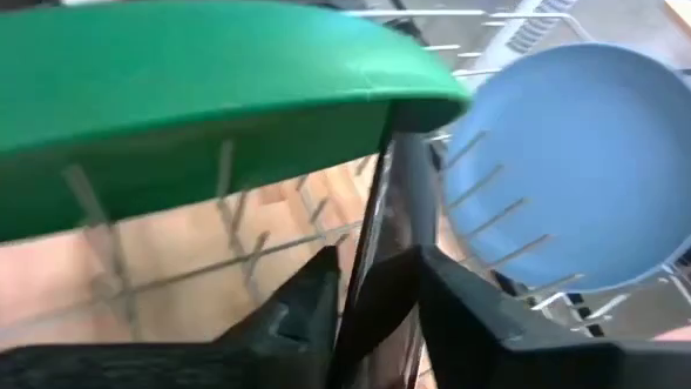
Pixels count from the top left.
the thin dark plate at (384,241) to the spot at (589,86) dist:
11.3 in
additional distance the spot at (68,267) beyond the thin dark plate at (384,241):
7.4 in
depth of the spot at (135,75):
2.5 in
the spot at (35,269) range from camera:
10.7 in
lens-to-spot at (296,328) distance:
2.5 in
